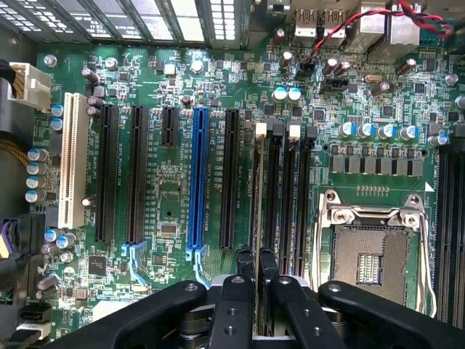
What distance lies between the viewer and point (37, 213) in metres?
0.193

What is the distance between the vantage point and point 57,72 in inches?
7.63

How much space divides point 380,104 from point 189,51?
0.440ft

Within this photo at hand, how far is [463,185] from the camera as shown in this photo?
18.8 centimetres

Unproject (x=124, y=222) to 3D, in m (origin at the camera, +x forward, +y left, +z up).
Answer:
(0.193, 0.073, -0.030)

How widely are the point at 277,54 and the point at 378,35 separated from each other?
61 mm

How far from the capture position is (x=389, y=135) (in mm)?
184

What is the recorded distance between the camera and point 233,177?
189 millimetres

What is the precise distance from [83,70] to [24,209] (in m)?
0.101

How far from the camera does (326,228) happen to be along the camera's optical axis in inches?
7.49

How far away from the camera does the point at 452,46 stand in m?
0.187

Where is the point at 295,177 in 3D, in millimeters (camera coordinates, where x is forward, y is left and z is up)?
(190, -43, 0)

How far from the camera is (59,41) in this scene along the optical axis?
19.2 cm

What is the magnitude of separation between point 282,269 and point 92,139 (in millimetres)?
154

